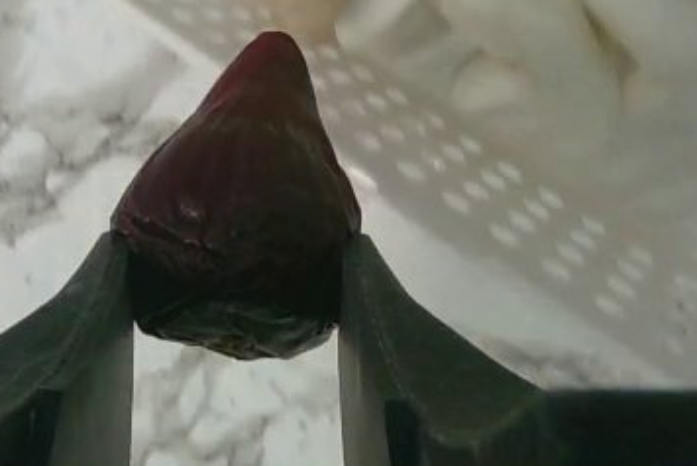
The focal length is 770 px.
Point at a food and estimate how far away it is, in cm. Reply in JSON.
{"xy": [238, 219], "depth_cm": 12.7}
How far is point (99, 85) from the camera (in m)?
0.36
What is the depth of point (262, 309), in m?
0.13
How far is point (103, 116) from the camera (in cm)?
36.4
